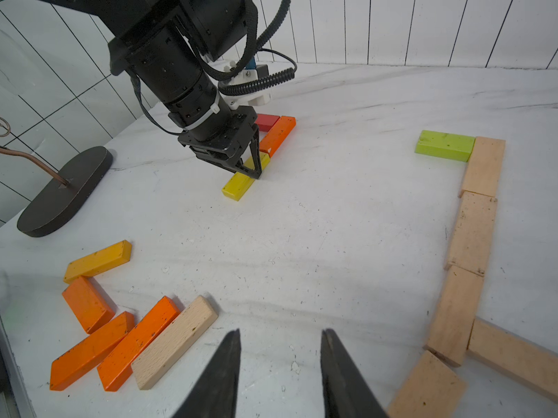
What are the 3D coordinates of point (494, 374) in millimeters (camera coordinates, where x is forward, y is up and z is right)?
(177, -117, 163)

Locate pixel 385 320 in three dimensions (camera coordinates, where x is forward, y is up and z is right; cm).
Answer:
(21.6, -9.6, 9.8)

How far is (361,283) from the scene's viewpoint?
24.0cm

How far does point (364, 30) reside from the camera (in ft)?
1.545

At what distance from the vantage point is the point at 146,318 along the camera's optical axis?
265 millimetres

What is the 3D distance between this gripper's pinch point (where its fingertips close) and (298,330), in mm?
149

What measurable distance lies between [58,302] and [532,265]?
0.553m

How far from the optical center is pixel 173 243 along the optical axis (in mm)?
337

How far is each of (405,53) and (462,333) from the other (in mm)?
479

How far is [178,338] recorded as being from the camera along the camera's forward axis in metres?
0.242

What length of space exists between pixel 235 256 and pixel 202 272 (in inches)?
1.81

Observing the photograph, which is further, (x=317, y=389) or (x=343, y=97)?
(x=343, y=97)

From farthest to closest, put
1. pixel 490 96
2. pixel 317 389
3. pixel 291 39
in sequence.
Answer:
pixel 291 39
pixel 490 96
pixel 317 389

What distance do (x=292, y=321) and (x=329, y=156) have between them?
22.8 centimetres

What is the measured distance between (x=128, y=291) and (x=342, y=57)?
0.589 meters

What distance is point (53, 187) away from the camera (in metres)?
0.482

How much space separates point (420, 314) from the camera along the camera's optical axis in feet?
0.695

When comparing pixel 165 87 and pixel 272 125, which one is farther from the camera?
pixel 272 125

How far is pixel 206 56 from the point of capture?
0.243 m

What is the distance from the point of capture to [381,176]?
1.027 feet

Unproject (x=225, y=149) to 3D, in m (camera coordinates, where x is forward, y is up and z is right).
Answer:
(0.267, 0.063, -0.060)

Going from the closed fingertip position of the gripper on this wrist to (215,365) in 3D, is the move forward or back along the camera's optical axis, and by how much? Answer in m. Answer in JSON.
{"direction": "back", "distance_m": 0.021}

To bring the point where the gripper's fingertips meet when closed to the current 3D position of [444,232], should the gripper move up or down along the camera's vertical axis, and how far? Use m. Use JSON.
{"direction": "up", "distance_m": 0.027}

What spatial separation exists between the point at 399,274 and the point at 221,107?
0.257 m

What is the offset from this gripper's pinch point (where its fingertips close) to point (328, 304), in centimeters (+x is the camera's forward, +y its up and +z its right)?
(14.1, -4.0, 4.9)

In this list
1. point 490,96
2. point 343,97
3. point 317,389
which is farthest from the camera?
point 343,97

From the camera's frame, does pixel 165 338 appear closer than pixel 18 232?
Yes
